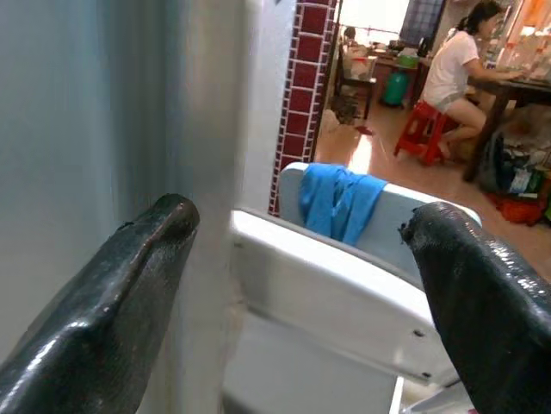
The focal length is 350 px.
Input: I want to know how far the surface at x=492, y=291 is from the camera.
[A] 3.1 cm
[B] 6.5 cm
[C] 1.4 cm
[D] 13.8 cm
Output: B
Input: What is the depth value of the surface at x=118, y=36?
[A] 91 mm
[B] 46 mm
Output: A
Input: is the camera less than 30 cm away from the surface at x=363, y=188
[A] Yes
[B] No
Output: B
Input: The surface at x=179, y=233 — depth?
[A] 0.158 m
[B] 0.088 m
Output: B
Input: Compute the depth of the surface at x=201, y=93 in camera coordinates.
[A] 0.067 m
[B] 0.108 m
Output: B
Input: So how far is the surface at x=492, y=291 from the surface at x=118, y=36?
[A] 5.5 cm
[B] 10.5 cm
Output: B
